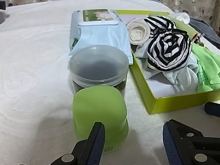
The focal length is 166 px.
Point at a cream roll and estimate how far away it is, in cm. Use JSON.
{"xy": [137, 32], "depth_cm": 25.7}
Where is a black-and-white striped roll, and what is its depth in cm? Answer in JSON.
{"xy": [169, 46], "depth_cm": 21.9}
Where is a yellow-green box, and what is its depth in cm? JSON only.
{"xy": [187, 101], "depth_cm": 21.4}
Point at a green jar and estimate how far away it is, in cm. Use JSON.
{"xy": [99, 113], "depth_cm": 13.6}
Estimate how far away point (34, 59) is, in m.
0.26
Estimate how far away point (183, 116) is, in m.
0.22
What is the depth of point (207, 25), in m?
0.77
